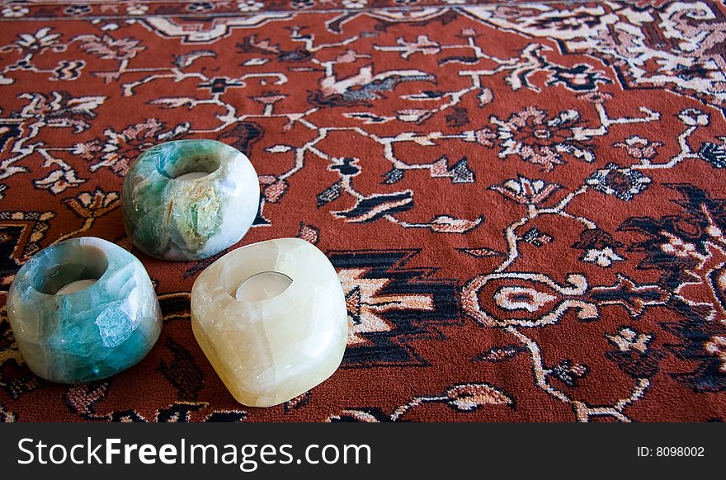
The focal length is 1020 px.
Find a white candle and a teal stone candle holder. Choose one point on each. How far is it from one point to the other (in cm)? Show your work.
White candle: at (262, 286), depth ≈ 63.9 cm
Teal stone candle holder: at (83, 312), depth ≈ 60.7 cm
Offset in the image plane ≈ 10.4 cm
Depth offset = 63.9 - 60.7 = 3.2 cm
Straight-line distance = sqrt(offset in the image plane^2 + depth offset^2) = sqrt(10.4^2 + 3.2^2) = 10.9 cm
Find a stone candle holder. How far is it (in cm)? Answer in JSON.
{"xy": [271, 319], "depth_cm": 60.5}
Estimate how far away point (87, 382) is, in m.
0.64
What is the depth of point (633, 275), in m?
0.71
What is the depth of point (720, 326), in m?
0.67
